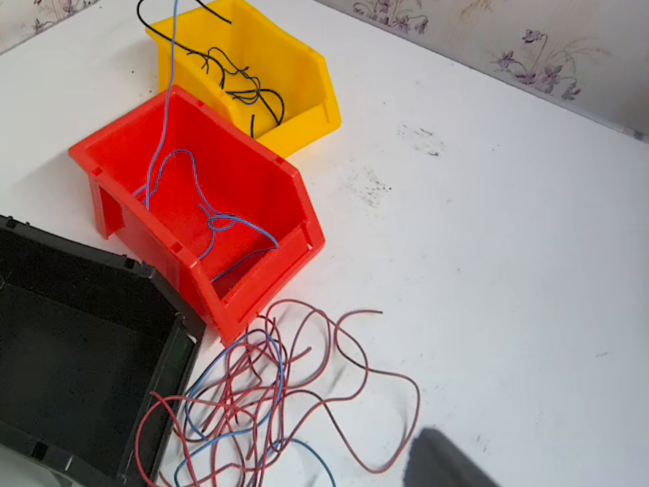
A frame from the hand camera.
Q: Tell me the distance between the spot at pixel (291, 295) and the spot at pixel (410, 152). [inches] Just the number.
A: 8.6
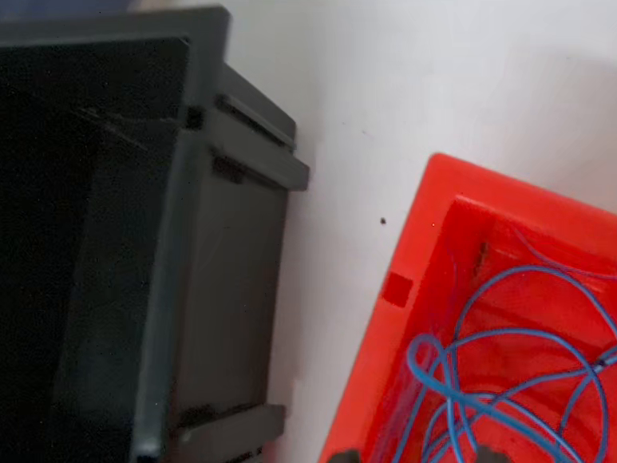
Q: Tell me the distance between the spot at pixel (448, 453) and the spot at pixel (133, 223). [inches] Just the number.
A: 6.4
